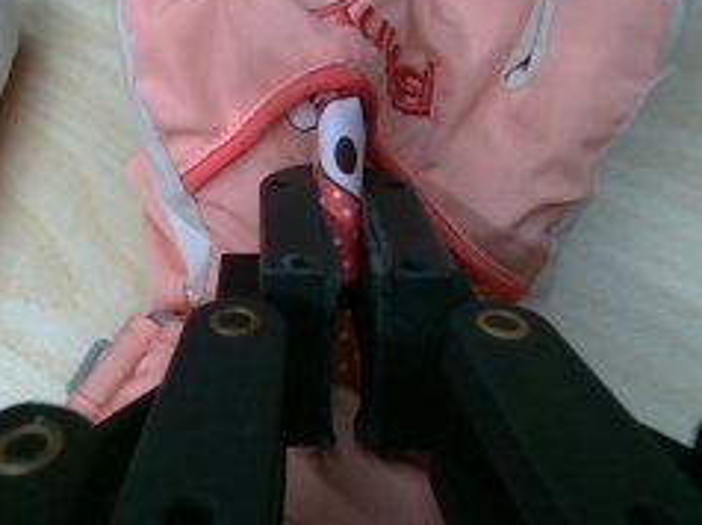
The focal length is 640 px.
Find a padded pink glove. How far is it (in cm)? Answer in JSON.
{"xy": [488, 16], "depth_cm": 11.3}
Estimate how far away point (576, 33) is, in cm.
10.3
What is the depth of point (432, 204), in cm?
10.7
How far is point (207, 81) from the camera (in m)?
0.111
